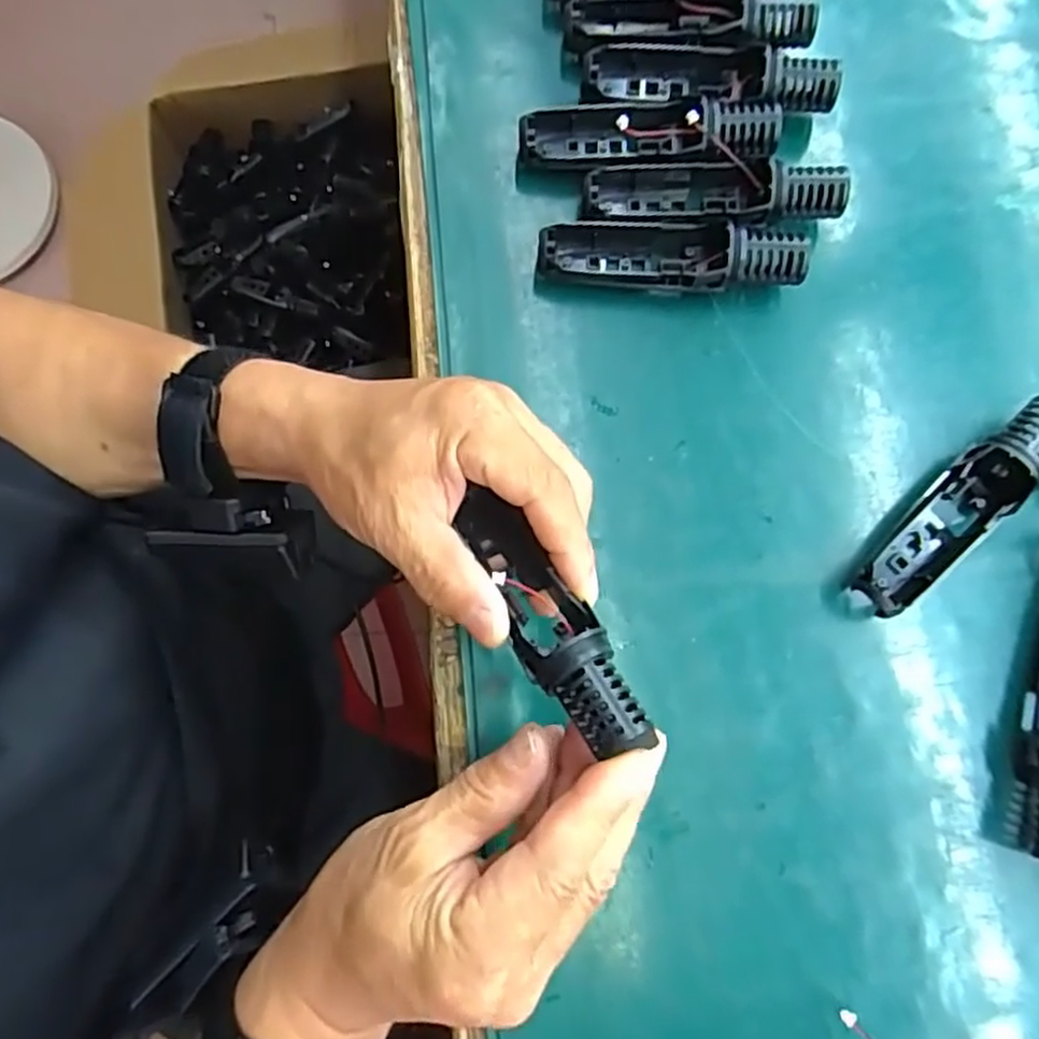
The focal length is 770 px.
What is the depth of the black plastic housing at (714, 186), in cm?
36.9
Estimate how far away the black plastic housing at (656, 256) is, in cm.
36.3
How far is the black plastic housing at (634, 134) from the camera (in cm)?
37.2
